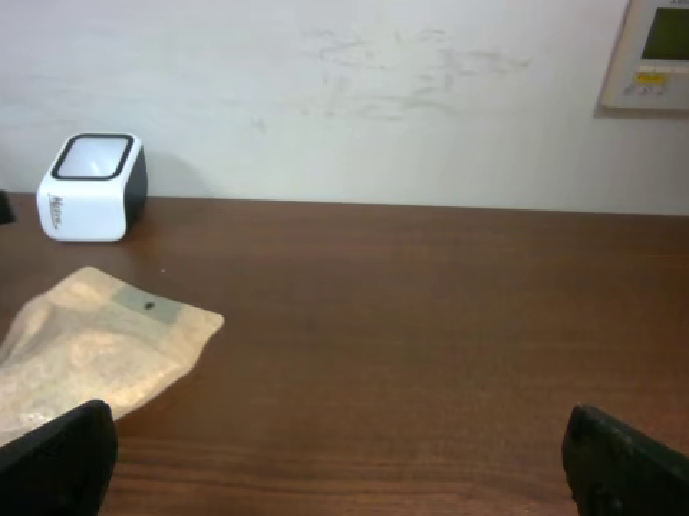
Jaw opening for the white barcode scanner in cm?

11.7 centimetres

